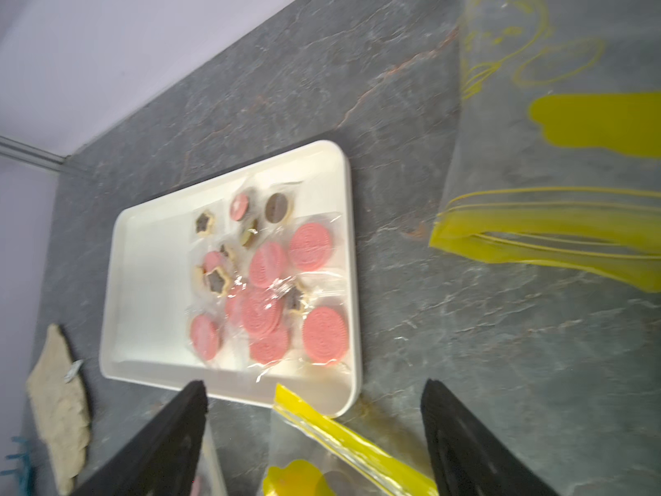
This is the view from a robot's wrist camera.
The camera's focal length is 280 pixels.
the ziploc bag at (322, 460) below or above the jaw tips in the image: below
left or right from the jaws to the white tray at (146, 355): left
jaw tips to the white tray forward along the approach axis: 8.4 inches
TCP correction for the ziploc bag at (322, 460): 0.3 inches to the right, 5.9 inches down
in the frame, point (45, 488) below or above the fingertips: below
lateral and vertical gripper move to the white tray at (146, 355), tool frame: 9.1 inches to the left, 8.5 inches down
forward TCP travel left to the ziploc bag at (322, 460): 2.3 inches
